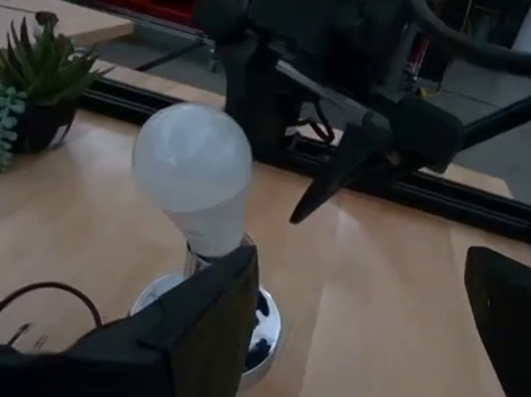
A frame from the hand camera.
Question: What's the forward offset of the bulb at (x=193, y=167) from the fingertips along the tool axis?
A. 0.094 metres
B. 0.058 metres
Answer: A

